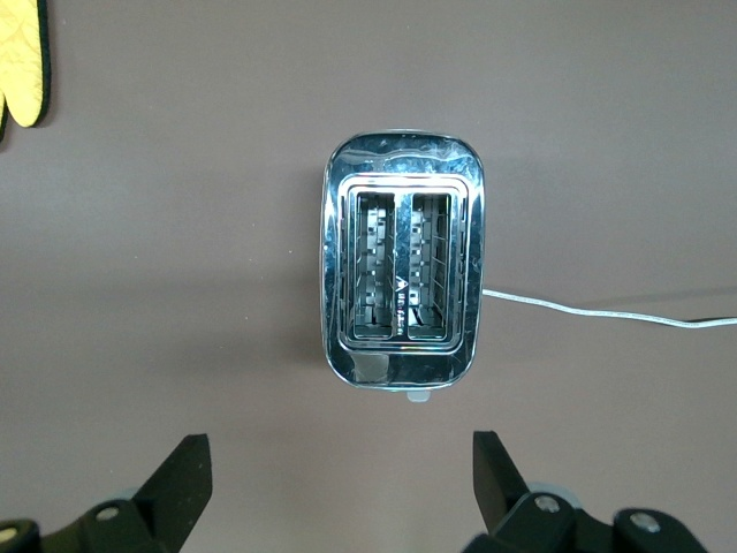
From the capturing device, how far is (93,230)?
598 mm

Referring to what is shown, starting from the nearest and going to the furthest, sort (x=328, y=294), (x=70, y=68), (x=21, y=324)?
(x=328, y=294) < (x=70, y=68) < (x=21, y=324)

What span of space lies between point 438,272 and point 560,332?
0.252 m

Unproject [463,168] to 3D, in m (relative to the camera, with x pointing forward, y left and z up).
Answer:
(0.407, -0.084, 0.100)

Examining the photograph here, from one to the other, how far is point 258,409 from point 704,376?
63.1 centimetres

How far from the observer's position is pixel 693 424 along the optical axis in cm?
63.1

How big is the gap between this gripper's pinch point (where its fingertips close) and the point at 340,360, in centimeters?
27.1

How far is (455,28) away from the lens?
56.1 centimetres

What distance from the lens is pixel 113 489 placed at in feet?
2.134

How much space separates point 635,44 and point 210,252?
2.018ft

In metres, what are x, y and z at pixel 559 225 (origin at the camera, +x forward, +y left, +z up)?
(0.594, -0.251, 0.071)

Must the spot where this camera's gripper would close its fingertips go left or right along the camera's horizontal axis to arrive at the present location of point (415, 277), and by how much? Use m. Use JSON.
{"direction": "right", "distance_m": 0.059}

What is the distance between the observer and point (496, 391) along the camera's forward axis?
0.626m

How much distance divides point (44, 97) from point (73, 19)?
0.106 meters

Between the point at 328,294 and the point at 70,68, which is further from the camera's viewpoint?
the point at 70,68

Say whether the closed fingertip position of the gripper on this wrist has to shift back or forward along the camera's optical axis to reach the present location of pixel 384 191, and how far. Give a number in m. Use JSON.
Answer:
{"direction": "forward", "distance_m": 0.246}

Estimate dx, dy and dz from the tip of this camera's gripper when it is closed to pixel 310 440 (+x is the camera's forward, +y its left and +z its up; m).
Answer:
(0.475, 0.077, -0.174)

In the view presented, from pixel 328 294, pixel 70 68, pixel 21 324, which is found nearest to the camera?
pixel 328 294

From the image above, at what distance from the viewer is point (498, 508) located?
0.121 m

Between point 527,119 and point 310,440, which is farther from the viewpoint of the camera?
point 310,440

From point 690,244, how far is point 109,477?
2.898ft

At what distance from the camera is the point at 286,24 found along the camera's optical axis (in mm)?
562

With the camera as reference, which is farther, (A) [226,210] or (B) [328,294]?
(A) [226,210]

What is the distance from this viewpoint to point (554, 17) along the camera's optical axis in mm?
559

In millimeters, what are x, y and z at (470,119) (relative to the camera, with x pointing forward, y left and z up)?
(576, -129, 206)

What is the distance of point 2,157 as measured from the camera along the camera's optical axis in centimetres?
58.5

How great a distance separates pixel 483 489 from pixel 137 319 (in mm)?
595
